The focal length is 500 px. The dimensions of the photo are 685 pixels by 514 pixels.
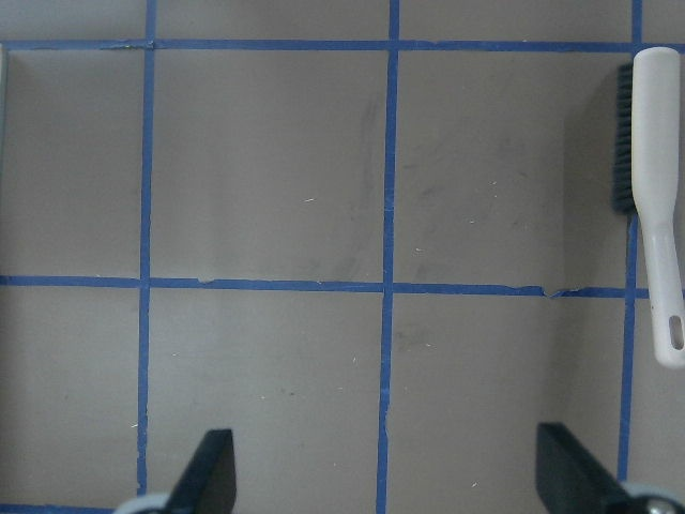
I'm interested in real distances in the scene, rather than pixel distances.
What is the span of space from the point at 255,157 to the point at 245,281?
0.12 m

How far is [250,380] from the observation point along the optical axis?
1.624 feet

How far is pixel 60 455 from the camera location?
50.3cm

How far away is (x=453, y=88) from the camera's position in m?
0.48

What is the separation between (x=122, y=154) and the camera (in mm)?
492

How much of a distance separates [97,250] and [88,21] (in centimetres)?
22.6

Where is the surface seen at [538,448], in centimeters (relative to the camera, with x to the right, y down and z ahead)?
(5.7, 5.5, 14.5)

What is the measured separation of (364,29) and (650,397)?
0.45 meters

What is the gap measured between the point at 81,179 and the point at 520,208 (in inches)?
17.06

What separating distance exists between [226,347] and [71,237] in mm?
191

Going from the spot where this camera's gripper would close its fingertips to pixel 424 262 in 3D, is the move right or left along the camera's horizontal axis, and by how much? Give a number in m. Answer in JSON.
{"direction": "right", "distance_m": 0.066}

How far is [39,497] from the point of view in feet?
1.66

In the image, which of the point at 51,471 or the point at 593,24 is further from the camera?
the point at 51,471

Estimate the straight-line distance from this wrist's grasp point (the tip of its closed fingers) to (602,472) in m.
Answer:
0.07

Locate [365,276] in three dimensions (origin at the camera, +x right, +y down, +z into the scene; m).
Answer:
(0.021, 0.018, 0.488)

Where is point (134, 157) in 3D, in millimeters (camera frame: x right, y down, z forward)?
(-207, -100, 491)

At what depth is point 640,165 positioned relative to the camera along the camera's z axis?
0.43 metres

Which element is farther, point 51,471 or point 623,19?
point 51,471

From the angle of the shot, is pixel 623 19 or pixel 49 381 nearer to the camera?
pixel 623 19

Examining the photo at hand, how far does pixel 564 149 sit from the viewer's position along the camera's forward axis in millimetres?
478

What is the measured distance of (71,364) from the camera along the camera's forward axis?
0.50m

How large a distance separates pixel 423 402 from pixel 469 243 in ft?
0.53

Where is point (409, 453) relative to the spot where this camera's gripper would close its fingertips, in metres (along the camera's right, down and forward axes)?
(0.053, 0.135, 0.332)

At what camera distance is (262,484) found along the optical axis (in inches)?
19.60

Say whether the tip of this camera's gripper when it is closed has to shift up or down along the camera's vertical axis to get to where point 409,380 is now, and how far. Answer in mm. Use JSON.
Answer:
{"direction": "down", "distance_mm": 62}
